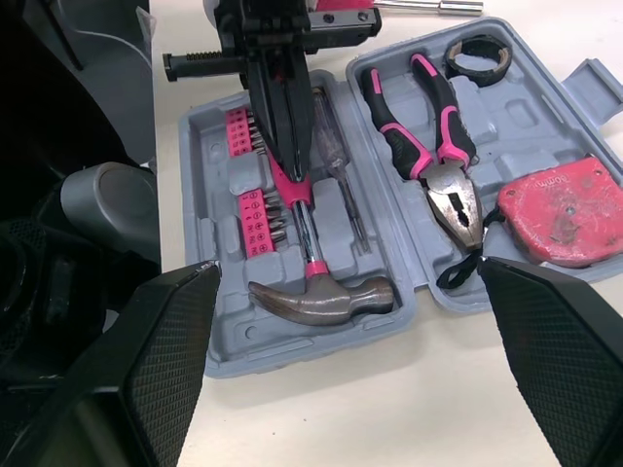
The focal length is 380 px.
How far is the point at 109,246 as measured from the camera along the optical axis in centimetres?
37.7

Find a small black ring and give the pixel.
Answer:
[479, 57]

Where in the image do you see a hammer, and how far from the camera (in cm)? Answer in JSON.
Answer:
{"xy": [321, 297], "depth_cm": 20.2}

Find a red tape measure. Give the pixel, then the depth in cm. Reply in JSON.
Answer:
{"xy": [560, 209], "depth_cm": 19.8}

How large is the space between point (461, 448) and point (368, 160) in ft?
0.527

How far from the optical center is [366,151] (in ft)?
0.789

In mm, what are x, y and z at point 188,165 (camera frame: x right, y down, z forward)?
(-84, -47, 261)

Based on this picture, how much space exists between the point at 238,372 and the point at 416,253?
0.111m

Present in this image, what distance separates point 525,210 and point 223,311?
0.173 m

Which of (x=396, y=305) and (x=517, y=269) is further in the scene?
(x=396, y=305)

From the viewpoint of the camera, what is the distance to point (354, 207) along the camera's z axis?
22.8cm

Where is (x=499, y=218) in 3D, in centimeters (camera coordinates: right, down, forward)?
(10.4, -1.0, 21.1)

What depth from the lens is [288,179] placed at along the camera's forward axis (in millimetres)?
212

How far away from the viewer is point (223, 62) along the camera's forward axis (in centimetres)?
21.5

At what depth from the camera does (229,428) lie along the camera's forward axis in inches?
7.66

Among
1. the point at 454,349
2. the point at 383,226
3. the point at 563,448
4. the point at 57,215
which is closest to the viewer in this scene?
the point at 563,448

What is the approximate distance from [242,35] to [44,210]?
0.281 m

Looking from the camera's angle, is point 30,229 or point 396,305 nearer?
point 396,305

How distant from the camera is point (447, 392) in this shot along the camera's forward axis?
0.606 ft

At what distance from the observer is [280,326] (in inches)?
8.22
